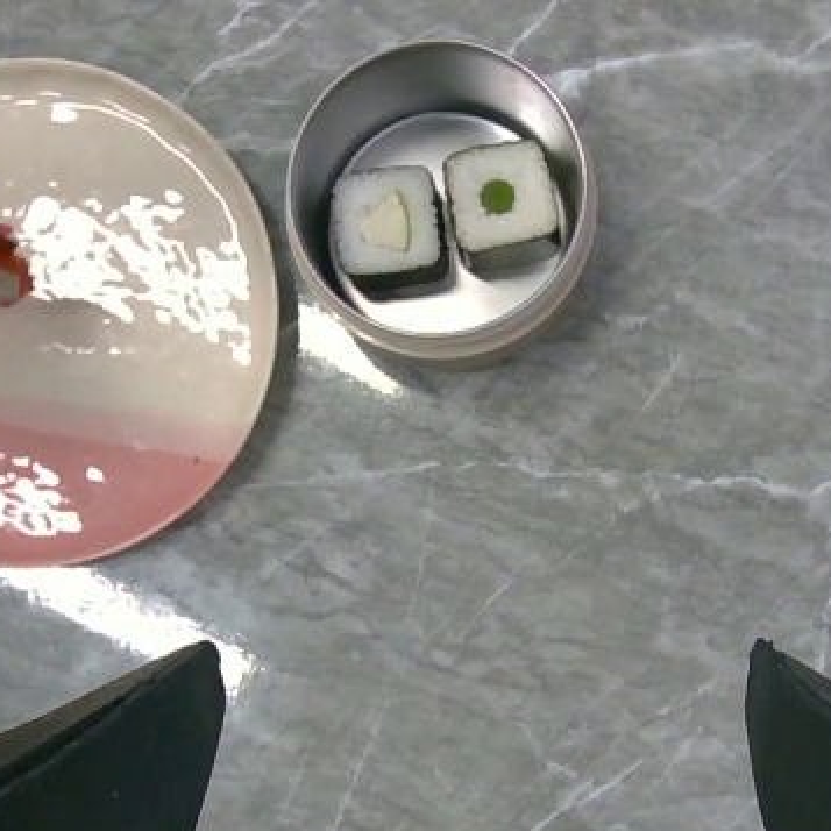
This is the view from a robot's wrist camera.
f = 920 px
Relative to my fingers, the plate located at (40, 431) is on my left.
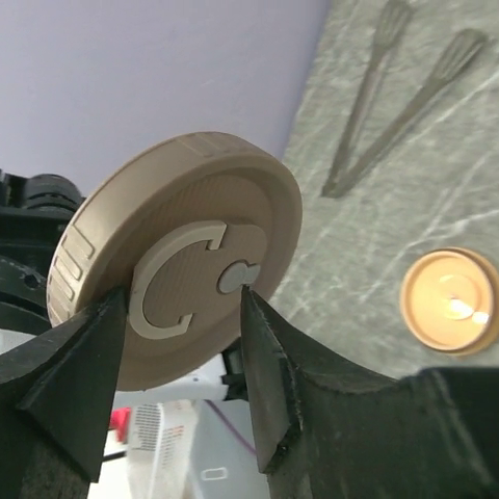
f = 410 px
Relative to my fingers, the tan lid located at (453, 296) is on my right.
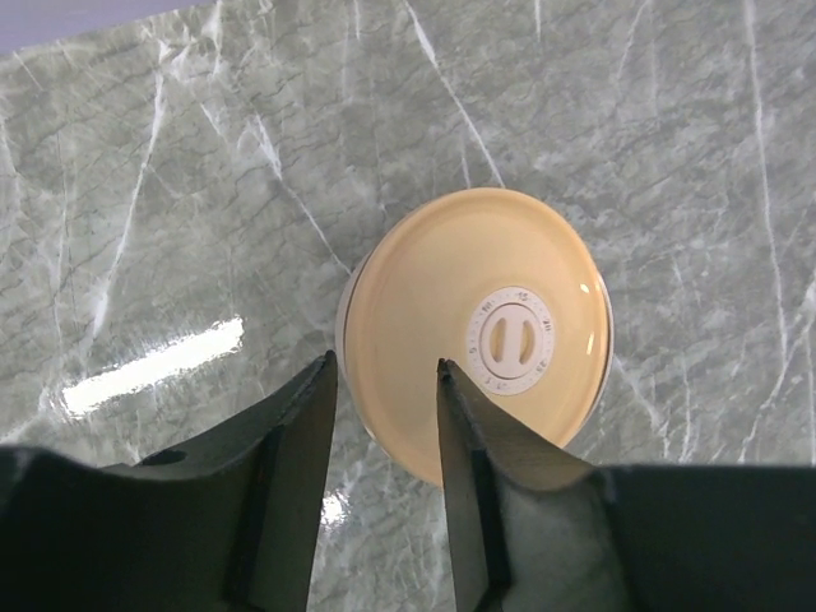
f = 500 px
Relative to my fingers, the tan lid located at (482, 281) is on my right.
